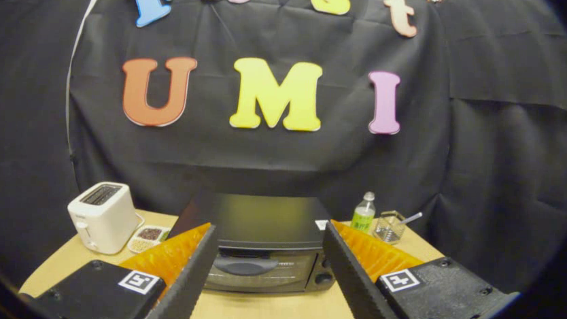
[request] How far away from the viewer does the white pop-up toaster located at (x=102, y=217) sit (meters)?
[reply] Around 0.362 meters
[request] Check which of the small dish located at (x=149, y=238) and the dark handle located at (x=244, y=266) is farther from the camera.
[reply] The small dish
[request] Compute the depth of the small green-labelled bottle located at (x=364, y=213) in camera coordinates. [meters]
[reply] Around 0.554 meters
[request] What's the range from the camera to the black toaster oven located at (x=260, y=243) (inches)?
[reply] Around 13.5 inches
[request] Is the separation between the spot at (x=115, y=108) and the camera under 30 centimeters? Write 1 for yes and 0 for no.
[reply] 0
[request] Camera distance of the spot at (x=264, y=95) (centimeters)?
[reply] Around 77.7 centimeters
